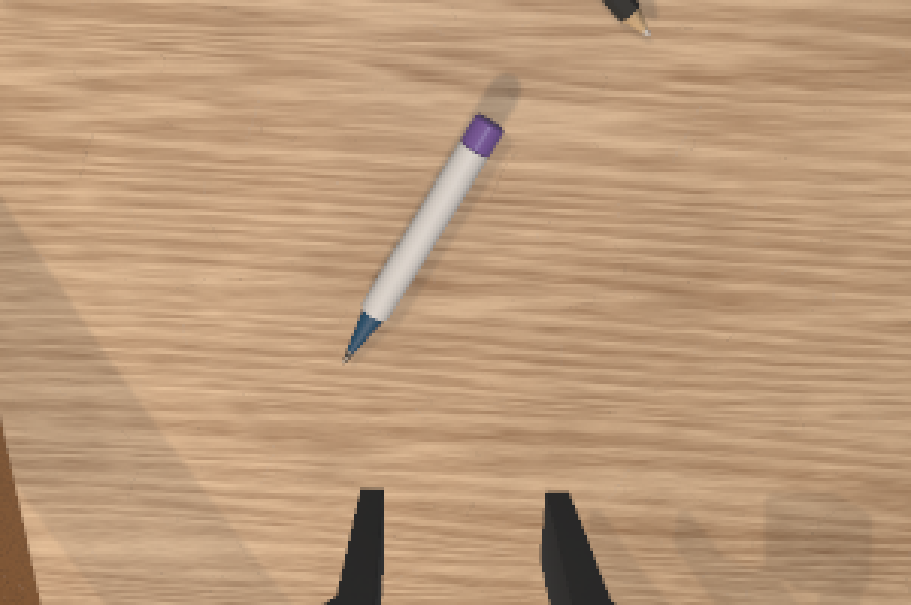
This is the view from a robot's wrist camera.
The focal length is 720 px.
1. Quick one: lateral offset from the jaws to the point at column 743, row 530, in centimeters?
right 16.6
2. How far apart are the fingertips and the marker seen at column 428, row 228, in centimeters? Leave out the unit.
17.4
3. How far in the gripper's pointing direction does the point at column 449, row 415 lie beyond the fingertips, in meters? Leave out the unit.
0.191
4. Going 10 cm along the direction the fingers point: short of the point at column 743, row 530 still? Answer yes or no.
Yes
